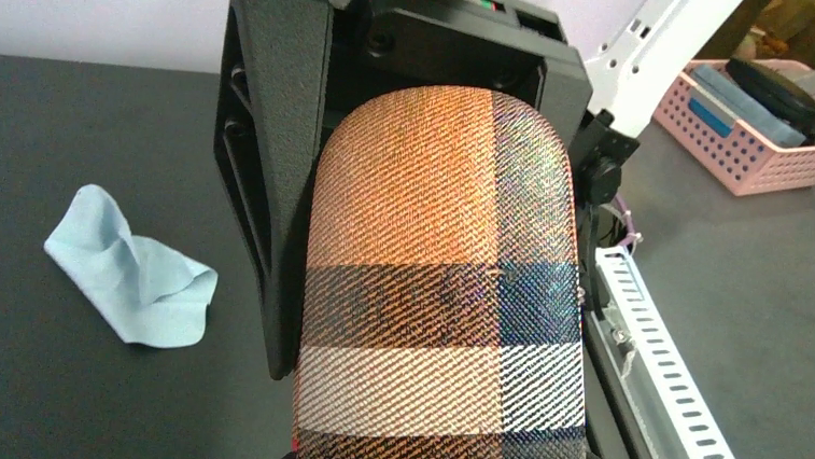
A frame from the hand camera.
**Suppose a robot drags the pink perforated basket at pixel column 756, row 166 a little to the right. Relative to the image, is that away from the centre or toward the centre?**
Away from the centre

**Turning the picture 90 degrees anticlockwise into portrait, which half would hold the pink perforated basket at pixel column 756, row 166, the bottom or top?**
Top

